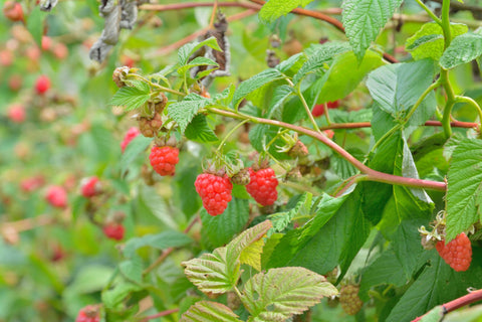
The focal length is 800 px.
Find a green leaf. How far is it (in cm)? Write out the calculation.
Pixel: (157, 242)
Edges: (124, 248), (189, 236)
Size in the image = √((189 - 124)² + (248 - 236)²) = 66 px
Actual size ≈ 4.5 cm
Distance from the camera = focal length · actual size / size in the image = 800 · 4.5 / 66 = 54.5 cm
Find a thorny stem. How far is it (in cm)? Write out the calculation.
Pixel: (342, 152)
Edges: (210, 108), (443, 190)
Size in the image = √((443 - 210)² + (190 - 108)²) = 247 px
Actual size ≈ 12.0 cm
Distance from the camera = focal length · actual size / size in the image = 800 · 12.0 / 247 = 38.9 cm
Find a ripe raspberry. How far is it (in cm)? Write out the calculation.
Pixel: (214, 192)
Edges: (206, 173), (222, 212)
Size in the image = √((222 - 206)² + (212 - 173)²) = 42 px
Actual size ≈ 2.1 cm
Distance from the camera = focal length · actual size / size in the image = 800 · 2.1 / 42 = 40.0 cm
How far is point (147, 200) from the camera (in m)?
0.69
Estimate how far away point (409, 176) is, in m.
0.39
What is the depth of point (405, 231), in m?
0.40
